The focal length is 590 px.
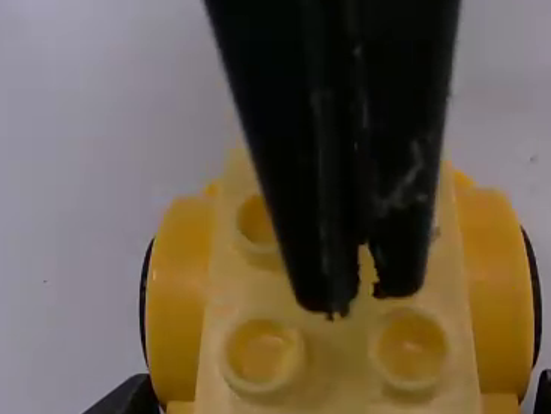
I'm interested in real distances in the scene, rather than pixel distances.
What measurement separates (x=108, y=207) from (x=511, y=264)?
89 mm

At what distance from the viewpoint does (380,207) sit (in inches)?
2.13

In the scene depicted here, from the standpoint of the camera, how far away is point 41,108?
0.156 m

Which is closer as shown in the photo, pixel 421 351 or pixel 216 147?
pixel 421 351

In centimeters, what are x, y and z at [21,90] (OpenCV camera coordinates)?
(-6.6, -3.1, 16.1)

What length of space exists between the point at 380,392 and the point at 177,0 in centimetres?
14.3

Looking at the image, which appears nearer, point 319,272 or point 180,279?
point 319,272

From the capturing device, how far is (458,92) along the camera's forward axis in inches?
5.75

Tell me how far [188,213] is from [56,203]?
5.6 centimetres

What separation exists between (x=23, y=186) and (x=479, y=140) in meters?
0.107

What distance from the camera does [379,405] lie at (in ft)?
0.219

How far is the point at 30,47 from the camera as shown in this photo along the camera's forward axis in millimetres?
170

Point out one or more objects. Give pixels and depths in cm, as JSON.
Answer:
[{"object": "paler yellow block", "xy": [332, 384], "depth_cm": 6.8}]

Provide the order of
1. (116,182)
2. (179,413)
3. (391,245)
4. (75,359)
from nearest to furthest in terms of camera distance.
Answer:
(391,245) < (179,413) < (75,359) < (116,182)

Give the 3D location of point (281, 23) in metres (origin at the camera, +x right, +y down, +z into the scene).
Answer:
(0.000, -0.013, 0.042)

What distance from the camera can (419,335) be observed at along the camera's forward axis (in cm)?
6.9

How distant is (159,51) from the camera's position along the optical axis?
0.540 ft

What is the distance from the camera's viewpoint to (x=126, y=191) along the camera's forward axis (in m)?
0.139
